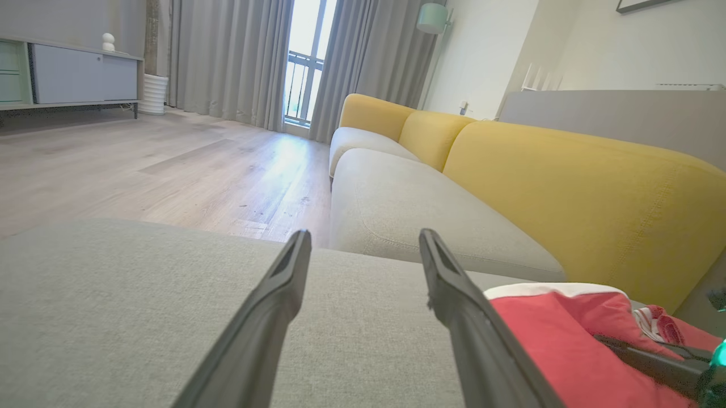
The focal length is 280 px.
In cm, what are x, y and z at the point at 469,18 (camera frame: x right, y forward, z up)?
(95.6, 243.6, 177.7)

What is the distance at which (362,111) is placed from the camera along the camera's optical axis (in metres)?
2.662

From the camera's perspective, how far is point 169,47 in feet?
9.631

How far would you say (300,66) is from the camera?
338.6cm

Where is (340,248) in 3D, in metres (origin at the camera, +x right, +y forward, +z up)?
(-0.052, 0.652, -0.076)

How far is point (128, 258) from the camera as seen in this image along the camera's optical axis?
280 mm

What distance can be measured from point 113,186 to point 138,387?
137.3 centimetres

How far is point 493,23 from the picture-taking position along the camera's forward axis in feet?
6.554

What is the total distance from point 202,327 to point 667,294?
0.995m

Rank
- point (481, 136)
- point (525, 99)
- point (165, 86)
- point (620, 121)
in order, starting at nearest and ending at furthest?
point (620, 121) → point (481, 136) → point (525, 99) → point (165, 86)

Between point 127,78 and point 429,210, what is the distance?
2.606 m

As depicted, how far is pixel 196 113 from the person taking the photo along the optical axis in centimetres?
323.9

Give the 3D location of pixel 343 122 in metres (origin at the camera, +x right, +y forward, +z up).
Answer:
(-0.190, 2.720, 0.917)

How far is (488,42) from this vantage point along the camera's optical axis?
6.635 ft

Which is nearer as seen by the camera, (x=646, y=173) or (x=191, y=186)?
(x=646, y=173)

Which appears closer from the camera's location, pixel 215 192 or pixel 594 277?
pixel 594 277

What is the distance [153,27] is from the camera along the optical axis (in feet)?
7.834

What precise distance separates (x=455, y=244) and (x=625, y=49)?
1491 mm

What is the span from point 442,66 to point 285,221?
2.591 meters

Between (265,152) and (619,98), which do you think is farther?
(265,152)

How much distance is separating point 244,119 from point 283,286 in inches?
148.38

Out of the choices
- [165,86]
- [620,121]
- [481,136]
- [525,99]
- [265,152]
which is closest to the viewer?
[620,121]

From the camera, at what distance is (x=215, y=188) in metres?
1.402
